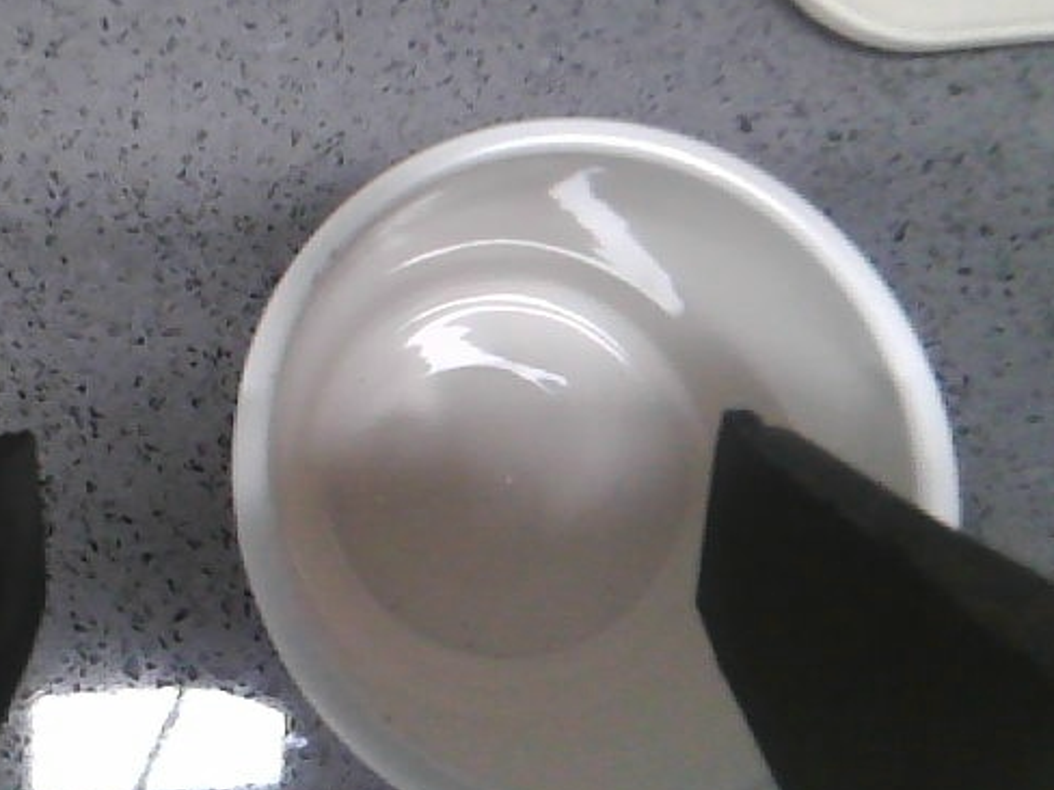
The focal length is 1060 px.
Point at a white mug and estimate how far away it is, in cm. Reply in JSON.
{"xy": [592, 478], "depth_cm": 22.1}
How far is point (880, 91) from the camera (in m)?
0.243
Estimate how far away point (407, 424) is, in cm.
22.2
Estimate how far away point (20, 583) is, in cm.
9.6
